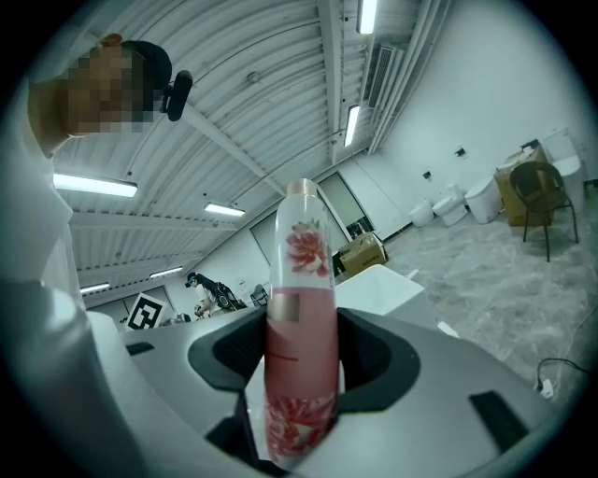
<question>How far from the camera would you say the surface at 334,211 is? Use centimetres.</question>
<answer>The surface at 334,211 sits about 425.0 cm away.</answer>
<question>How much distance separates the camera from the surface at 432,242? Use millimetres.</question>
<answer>Roughly 1976 mm from the viewpoint.</answer>
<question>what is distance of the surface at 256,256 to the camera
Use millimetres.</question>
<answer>Somewhere near 4580 mm.</answer>
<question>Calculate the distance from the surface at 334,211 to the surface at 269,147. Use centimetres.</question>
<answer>265.2 cm</answer>
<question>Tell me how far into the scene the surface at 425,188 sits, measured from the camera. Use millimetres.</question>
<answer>That's 2837 mm.</answer>
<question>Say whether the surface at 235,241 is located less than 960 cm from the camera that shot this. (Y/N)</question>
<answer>Y</answer>
